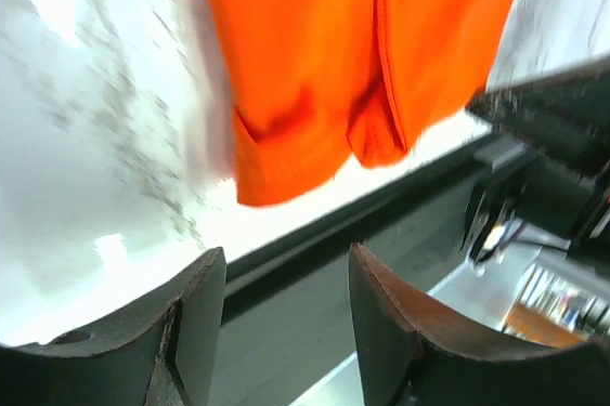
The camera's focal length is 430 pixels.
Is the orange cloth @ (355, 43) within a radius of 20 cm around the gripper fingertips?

Yes.

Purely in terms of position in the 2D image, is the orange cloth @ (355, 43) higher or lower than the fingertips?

Higher.

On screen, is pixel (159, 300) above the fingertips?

No.

